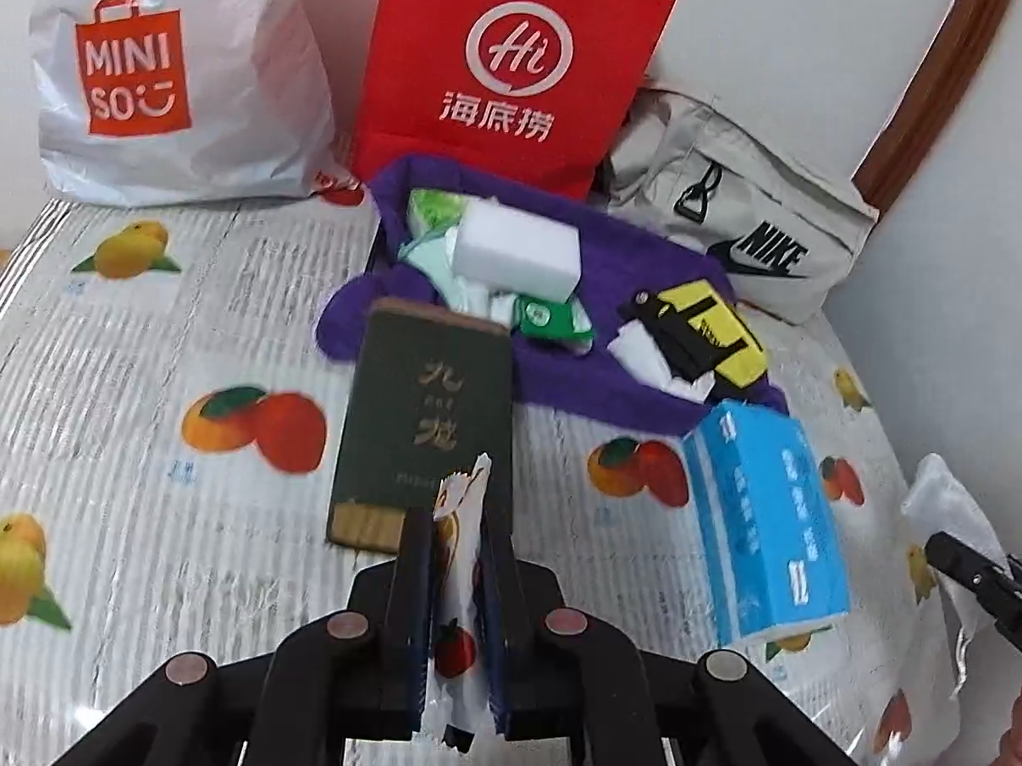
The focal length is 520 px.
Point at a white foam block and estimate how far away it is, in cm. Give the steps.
Pixel: (504, 247)
Edges: (457, 233), (580, 272)
Size in pixels = √((580 - 457)² + (272 - 233)²) = 129 px
Actual size ≈ 8.3 cm
Distance from the camera = focal length × actual size / size in pixels = 520 × 8.3 / 129 = 33.5 cm
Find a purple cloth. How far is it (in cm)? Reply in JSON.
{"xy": [627, 259], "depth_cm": 46.5}
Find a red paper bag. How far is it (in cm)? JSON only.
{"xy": [518, 26], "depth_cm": 32.8}
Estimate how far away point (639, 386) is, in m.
0.33
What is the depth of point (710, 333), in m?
0.40
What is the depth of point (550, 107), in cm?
39.1
